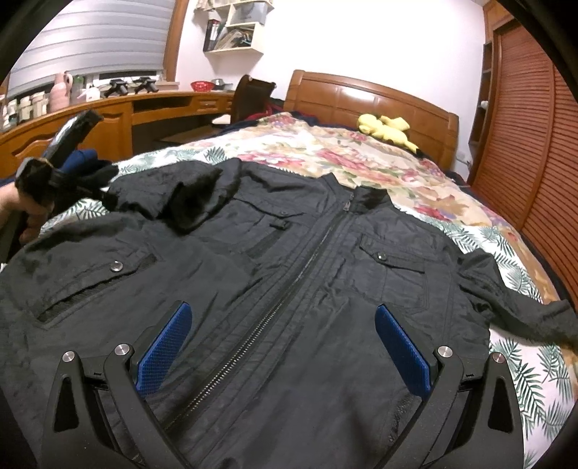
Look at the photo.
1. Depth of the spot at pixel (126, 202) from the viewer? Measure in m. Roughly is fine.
About 0.27 metres
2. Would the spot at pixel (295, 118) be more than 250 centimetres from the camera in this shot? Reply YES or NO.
NO
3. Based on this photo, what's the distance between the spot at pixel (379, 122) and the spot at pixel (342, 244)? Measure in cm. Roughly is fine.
About 143 centimetres
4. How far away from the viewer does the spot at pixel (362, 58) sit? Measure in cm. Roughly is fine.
About 128 centimetres
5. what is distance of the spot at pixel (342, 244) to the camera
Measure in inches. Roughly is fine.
About 12 inches
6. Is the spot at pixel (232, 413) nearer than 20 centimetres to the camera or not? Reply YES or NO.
YES
